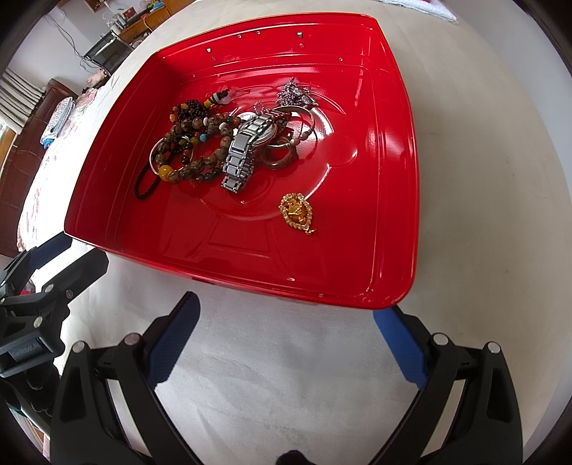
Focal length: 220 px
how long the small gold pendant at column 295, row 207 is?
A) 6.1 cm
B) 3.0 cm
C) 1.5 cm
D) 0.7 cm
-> B
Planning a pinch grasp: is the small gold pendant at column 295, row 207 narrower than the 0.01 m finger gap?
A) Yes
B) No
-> B
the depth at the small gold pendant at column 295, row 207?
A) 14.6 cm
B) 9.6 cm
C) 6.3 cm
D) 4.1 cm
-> A
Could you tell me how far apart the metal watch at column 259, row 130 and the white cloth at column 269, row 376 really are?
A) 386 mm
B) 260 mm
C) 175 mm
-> C
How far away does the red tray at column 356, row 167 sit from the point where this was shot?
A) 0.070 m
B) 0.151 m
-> B
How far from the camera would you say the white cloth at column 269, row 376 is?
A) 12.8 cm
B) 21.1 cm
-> A
